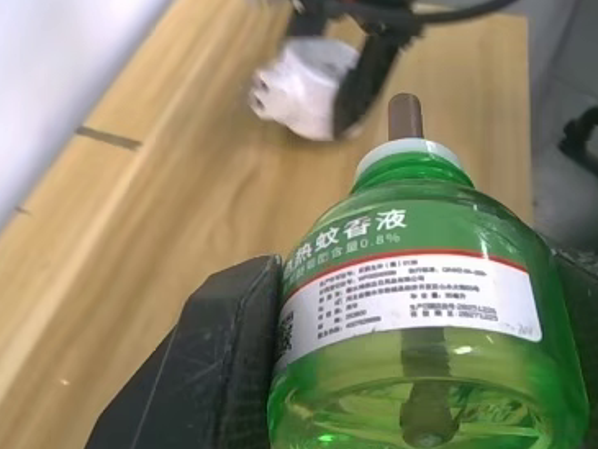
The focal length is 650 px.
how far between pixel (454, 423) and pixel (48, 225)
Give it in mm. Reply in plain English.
Taking depth into account, pixel (454, 423) and pixel (48, 225) are 378 millimetres apart.
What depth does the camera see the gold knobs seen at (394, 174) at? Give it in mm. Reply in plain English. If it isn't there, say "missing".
missing
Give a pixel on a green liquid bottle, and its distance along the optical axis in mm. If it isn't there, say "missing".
(415, 318), 72 millimetres
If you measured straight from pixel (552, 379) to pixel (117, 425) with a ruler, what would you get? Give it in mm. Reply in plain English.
The distance of pixel (552, 379) from pixel (117, 425) is about 48 millimetres.
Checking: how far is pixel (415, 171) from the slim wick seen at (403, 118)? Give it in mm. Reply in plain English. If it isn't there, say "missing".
Measured point to point, pixel (415, 171) and the slim wick seen at (403, 118) are 22 millimetres apart.
